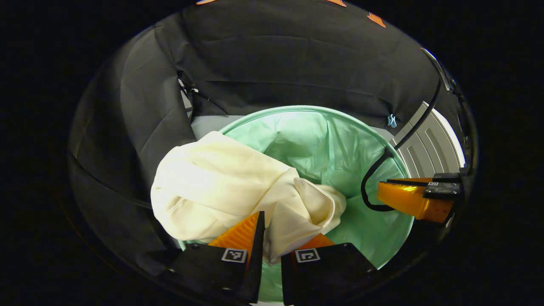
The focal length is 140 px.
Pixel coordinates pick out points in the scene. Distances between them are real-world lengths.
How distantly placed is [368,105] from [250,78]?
815 mm

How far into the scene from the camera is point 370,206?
0.678ft

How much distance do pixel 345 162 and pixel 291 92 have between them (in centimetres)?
71.7

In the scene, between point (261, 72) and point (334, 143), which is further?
point (261, 72)

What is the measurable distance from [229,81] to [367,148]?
860 mm

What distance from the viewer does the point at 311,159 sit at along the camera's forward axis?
1.176ft

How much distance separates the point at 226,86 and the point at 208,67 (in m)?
0.209

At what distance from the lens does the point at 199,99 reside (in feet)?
2.788

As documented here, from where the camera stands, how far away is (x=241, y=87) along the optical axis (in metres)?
0.784

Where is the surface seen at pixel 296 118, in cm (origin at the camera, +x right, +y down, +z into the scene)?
(5.1, -8.6, 27.0)

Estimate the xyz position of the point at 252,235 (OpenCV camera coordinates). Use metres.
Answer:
(-0.016, 0.072, 0.089)

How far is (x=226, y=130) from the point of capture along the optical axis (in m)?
0.243

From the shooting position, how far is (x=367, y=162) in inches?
9.64

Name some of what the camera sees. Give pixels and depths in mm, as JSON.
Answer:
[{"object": "mint-green laundry hamper", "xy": [323, 111], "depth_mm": 260}]

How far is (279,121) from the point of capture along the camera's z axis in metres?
0.270

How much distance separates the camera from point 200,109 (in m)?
0.949

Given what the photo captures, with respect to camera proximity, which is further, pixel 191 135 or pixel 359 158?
pixel 191 135

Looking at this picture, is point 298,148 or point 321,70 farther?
point 321,70
